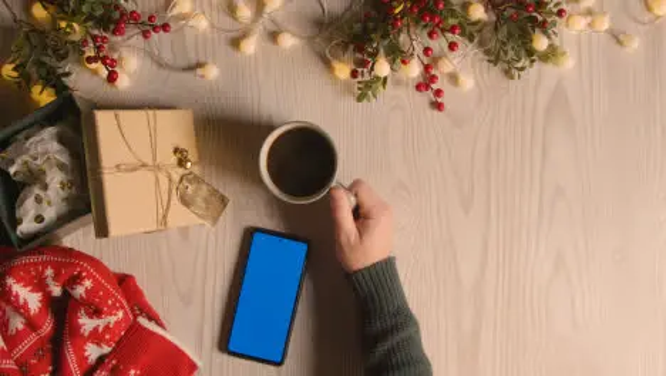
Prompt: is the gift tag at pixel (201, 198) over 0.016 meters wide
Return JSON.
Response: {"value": true}

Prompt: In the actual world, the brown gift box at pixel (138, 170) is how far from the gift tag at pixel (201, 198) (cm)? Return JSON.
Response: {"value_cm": 8.8}

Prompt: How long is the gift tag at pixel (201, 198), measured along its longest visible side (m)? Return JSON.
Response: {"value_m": 0.061}

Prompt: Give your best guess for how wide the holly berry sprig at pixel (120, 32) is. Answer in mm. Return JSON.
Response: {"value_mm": 81}

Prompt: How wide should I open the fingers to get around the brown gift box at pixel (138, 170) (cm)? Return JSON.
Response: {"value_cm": 11.7}

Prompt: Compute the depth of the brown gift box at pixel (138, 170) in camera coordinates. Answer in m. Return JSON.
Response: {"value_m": 1.071}

